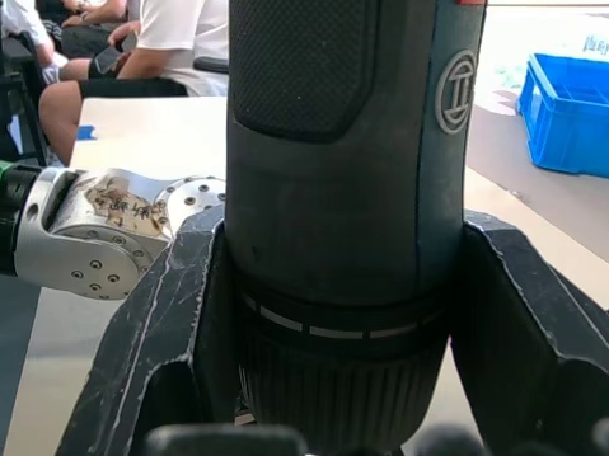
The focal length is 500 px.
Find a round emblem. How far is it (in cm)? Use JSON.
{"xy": [453, 92], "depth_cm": 6.5}
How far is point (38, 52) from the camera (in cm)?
150.1
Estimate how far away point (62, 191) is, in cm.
26.7
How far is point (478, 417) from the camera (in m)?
0.076
